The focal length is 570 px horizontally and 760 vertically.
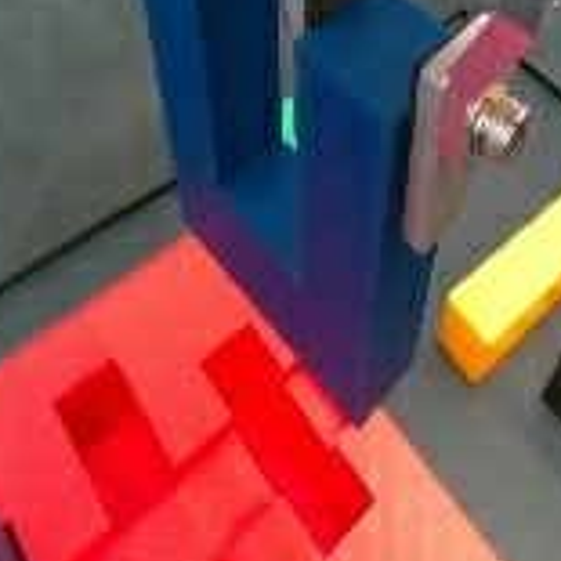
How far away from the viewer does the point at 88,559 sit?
269mm

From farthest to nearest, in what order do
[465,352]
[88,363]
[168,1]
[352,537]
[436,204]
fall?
[465,352], [88,363], [352,537], [168,1], [436,204]

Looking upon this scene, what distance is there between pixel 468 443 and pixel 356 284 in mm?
229

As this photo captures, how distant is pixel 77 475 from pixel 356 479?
0.448 feet

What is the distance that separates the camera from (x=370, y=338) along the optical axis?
0.168 metres

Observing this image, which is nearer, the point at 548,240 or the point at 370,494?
the point at 370,494

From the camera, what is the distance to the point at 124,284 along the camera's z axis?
338 mm

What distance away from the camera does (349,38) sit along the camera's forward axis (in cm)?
13.6

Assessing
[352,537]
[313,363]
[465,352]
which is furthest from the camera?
[465,352]

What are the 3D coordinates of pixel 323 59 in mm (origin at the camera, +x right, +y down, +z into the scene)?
(10, -39, 132)

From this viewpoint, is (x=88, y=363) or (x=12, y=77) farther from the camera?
(x=12, y=77)

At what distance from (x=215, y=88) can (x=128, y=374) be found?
16.2cm

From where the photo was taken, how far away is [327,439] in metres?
0.303

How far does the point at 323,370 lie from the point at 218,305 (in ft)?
0.468

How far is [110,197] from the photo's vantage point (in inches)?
16.85

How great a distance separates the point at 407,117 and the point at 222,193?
98mm

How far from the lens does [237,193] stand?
0.683ft

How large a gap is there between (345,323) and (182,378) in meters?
0.155

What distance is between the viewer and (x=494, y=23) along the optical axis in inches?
4.20

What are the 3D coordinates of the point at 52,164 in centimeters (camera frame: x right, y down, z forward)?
(-15.6, -6.0, 40.8)

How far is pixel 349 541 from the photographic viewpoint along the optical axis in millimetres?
267

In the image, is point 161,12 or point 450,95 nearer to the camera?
point 450,95

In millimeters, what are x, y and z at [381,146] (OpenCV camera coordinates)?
(23, -23, 126)
